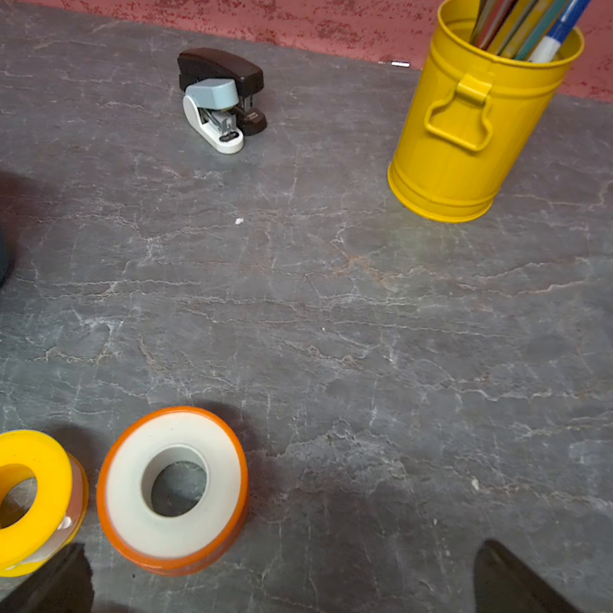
If the orange-sided plastic tape roll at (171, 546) slid sideways at a constant speed, which way, left or right, would get it out of the photo sooner?
[a] right [b] left
-> b
Is the orange-sided plastic tape roll less or more of a hazard to an arm working on the right side of the view than to one on the left?
[a] more [b] less
-> b
